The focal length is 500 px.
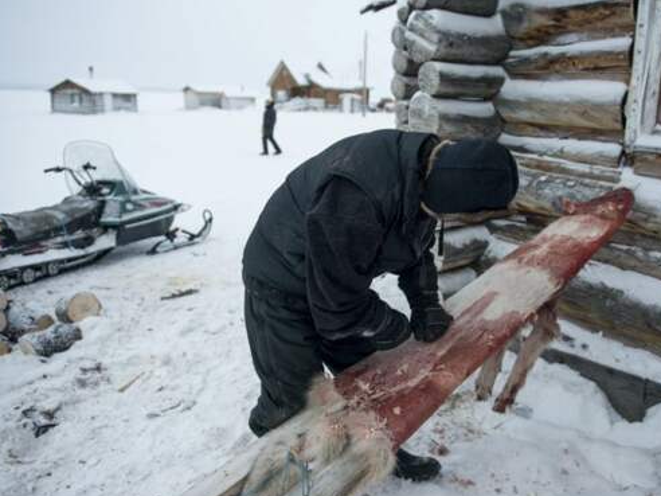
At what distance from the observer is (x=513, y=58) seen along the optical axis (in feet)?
12.3

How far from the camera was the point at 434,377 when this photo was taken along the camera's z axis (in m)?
1.95

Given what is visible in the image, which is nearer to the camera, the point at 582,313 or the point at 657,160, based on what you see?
the point at 657,160

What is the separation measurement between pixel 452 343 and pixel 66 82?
141ft

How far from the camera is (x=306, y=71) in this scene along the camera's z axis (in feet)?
173

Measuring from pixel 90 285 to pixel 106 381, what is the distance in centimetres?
243

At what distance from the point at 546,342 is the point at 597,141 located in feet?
5.04

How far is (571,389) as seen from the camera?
3.42m

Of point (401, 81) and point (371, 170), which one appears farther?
point (401, 81)

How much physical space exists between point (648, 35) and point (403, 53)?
5.56 feet

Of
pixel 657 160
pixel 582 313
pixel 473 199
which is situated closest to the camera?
pixel 473 199

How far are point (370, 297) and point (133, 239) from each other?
228 inches

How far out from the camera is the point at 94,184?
716 cm

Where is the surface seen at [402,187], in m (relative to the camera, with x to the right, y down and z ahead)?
(0.28, -0.23, 1.88)

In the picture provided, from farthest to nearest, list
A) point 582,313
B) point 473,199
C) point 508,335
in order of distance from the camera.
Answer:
point 582,313 → point 508,335 → point 473,199

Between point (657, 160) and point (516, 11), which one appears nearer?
point (657, 160)

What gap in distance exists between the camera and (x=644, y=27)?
9.74 feet

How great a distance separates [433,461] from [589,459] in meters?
0.94

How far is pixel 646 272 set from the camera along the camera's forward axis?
3.22m

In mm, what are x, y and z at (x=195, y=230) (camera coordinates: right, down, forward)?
(-2251, -292, 8512)

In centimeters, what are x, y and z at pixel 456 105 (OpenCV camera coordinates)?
(94, -106, 366)

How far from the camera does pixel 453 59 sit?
11.7 ft

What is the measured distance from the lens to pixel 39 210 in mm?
6413
